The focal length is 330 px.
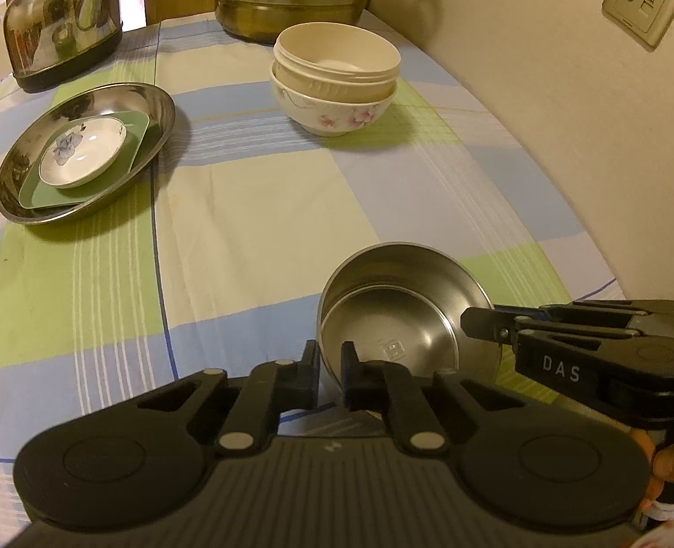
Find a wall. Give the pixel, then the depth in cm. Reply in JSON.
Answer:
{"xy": [560, 123], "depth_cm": 32.4}

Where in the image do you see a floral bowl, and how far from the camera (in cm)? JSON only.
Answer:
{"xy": [336, 117], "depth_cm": 25.5}

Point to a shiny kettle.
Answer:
(61, 34)

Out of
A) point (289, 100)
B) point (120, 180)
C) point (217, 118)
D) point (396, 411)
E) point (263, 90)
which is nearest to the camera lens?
point (396, 411)

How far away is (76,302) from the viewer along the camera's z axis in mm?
187

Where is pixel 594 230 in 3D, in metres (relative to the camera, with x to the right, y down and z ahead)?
(0.336, -0.055, 0.324)

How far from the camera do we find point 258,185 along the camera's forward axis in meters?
0.27

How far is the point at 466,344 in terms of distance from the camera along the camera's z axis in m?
0.20

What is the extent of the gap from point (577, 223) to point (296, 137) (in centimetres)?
35.7

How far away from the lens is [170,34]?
407 millimetres

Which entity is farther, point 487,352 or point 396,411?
point 487,352

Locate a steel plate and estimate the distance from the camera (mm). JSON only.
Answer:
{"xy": [157, 104], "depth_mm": 269}

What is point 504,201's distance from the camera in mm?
317

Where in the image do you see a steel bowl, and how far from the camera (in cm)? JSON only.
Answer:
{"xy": [407, 275], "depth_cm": 21.2}

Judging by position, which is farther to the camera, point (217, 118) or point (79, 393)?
point (217, 118)

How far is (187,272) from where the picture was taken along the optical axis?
0.714 ft

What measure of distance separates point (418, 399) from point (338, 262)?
17.1cm

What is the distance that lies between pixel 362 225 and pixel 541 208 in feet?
0.77

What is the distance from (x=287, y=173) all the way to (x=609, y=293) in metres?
0.39

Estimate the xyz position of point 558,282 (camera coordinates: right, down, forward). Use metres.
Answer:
(0.225, 0.010, 0.277)

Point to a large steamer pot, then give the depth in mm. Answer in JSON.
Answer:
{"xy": [289, 13], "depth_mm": 351}

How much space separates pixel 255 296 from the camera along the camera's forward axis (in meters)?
0.22

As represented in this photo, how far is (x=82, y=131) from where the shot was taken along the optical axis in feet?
0.81
